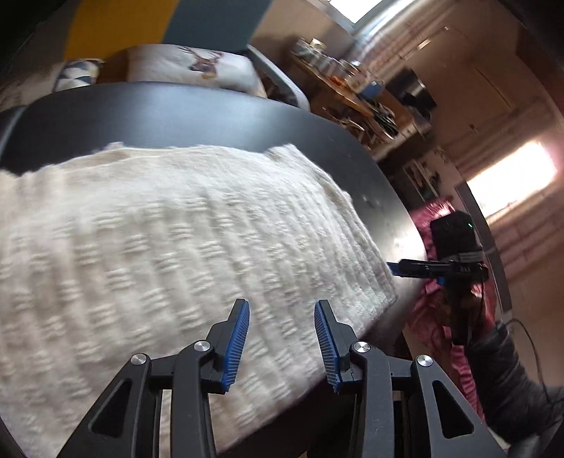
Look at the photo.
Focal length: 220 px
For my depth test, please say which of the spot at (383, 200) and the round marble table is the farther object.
I'd need a view that shows the round marble table, and this one doesn't.
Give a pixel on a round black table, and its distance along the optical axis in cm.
(176, 109), 24.6 cm
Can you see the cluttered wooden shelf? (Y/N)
Y
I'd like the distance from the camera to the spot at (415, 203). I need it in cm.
roughly 228.2 cm
